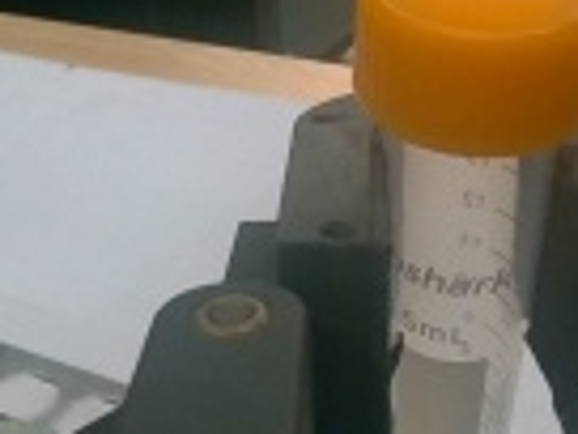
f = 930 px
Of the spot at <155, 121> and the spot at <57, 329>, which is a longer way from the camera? spot at <155, 121>
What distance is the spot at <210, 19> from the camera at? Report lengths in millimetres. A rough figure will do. 1702
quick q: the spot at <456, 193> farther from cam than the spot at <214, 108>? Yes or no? no
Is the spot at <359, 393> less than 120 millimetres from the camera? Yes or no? yes
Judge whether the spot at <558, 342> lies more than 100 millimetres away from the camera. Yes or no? no
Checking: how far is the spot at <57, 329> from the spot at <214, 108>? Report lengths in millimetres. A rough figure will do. 205
